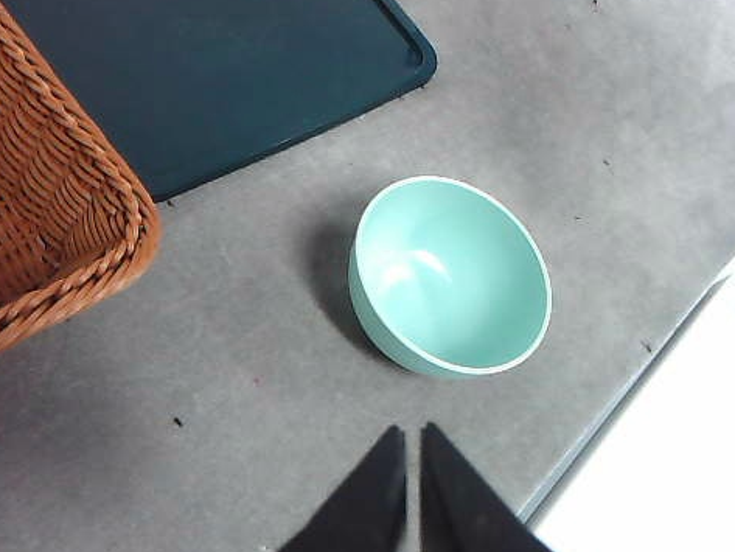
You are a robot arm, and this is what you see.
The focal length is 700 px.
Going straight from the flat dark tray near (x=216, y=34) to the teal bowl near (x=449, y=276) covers 8 inches.
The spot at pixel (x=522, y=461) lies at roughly 16 inches from the camera.
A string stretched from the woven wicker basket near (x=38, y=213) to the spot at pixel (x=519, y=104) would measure 14 inches.
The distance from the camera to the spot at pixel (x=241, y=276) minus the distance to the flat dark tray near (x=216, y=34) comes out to -3 inches.
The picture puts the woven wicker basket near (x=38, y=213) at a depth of 14 inches.
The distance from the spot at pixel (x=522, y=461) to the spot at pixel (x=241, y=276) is 8 inches.
